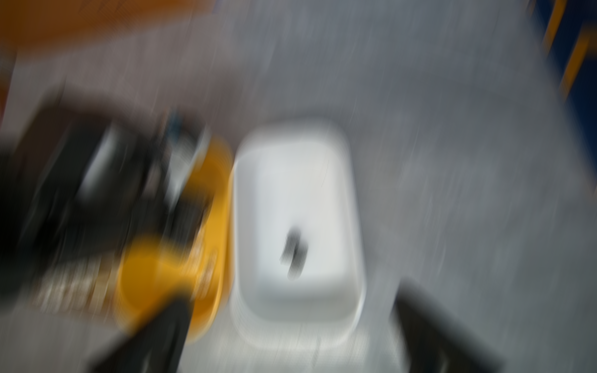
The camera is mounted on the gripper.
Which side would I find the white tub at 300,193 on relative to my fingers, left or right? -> Right
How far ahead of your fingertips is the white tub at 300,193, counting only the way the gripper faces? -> 235 mm
